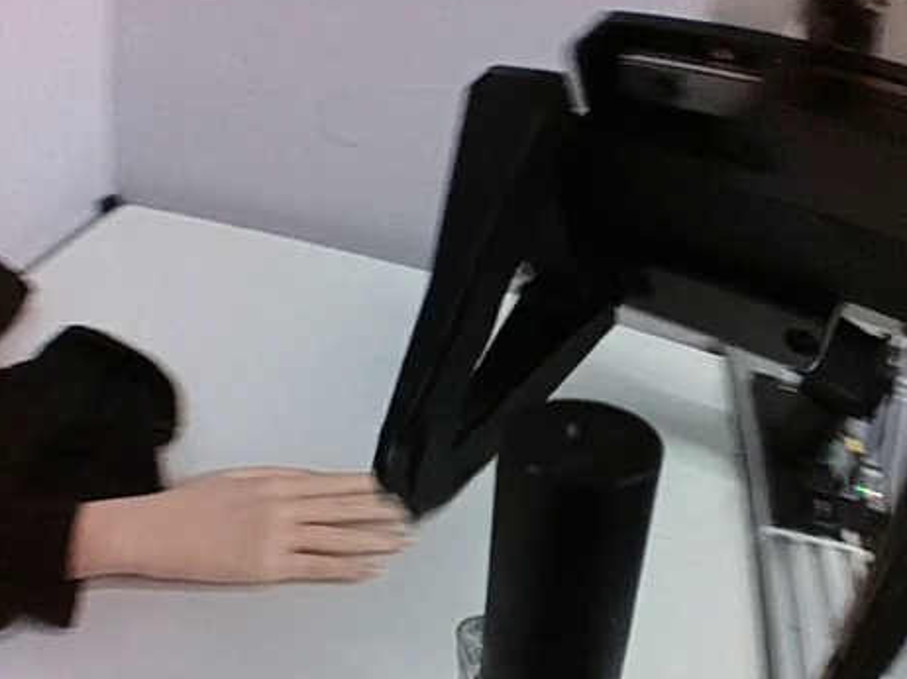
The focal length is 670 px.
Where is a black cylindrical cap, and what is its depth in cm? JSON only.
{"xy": [582, 464], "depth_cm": 5.8}
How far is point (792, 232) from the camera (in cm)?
11.2
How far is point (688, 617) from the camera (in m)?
0.42
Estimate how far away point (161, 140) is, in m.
0.63
